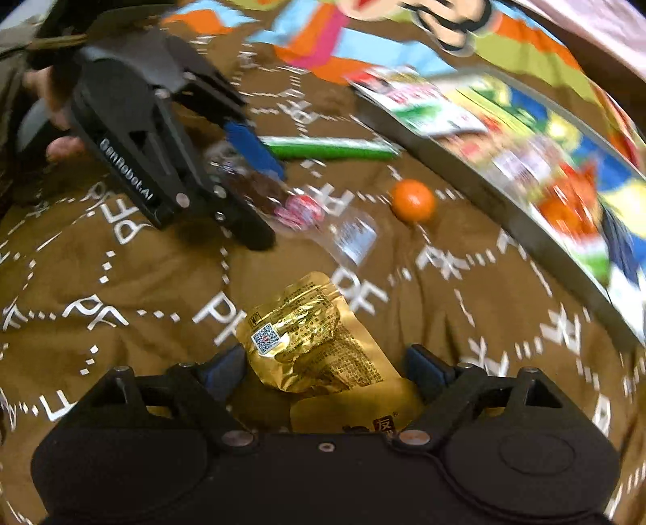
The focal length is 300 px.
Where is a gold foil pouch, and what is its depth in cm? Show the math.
Position in the image: (303, 341)
Endpoints: (274, 299), (339, 391)
Span in the image = √((339 − 274)² + (391 − 299)²) = 113 px
Real span ≈ 4.8 cm
Depth = focal length × real span / span in the image = 300 × 4.8 / 113 = 12.7 cm
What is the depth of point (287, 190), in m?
0.193
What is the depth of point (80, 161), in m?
0.189
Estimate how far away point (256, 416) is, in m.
0.125
